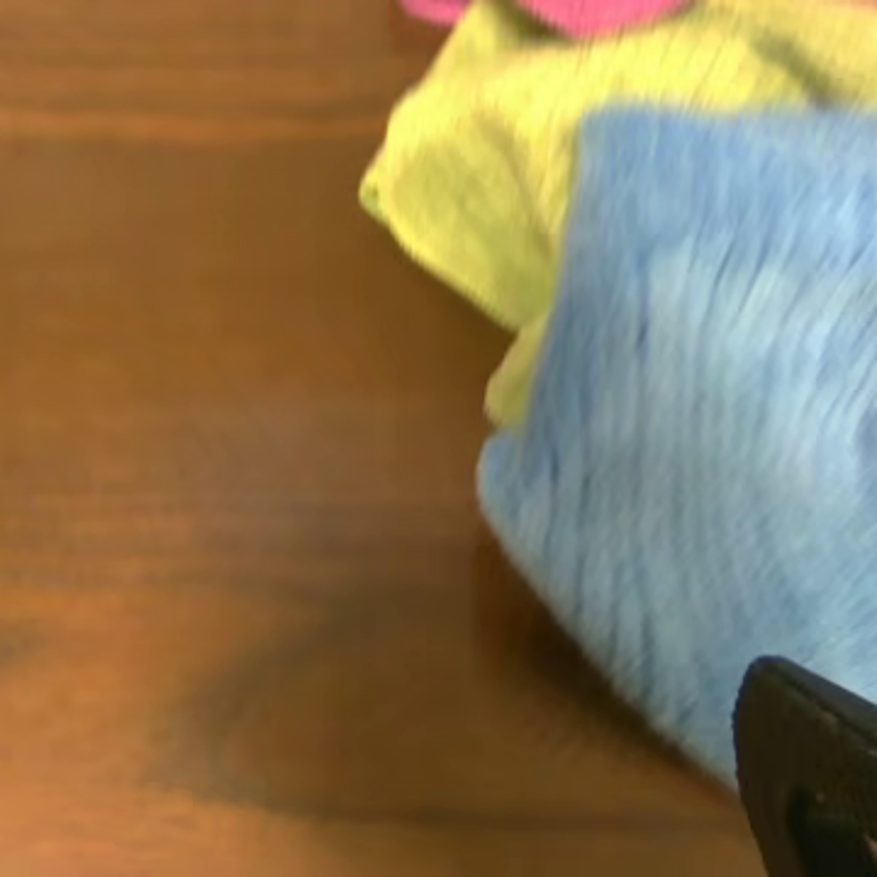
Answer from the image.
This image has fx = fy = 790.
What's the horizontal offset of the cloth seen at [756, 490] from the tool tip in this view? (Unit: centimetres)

right: 10.9

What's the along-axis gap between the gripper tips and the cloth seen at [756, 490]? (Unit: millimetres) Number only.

112

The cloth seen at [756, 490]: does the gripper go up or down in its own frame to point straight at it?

down

